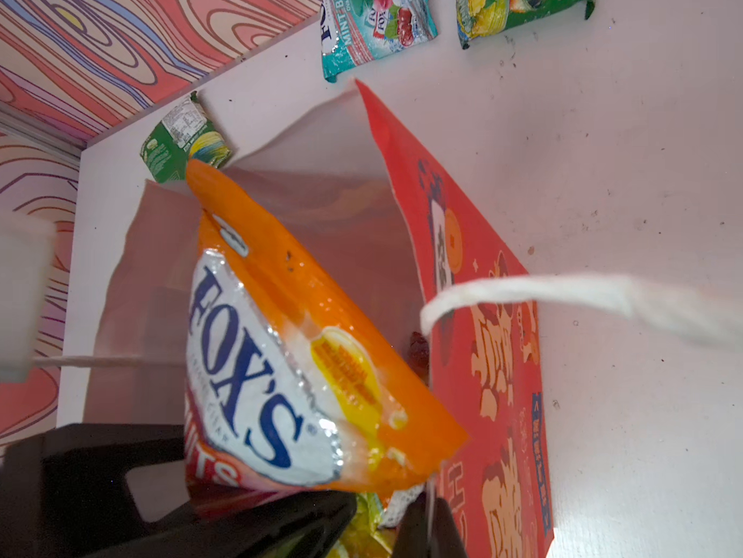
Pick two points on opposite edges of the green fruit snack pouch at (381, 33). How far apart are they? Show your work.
Real span ≈ 14.3 cm
Edge pixels: (320, 37), (435, 30)
Span in pixels = √((435 − 320)² + (37 − 30)²) = 115 px
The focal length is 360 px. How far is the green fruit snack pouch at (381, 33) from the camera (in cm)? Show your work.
Depth = focal length × real span ÷ span in pixels = 360 × 14.3 ÷ 115 = 44.8 cm
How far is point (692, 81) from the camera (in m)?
0.321
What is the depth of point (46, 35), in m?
0.540
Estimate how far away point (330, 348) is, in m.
0.091
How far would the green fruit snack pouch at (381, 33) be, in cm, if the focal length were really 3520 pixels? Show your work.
Depth = focal length × real span ÷ span in pixels = 3520 × 14.3 ÷ 115 = 437.7 cm
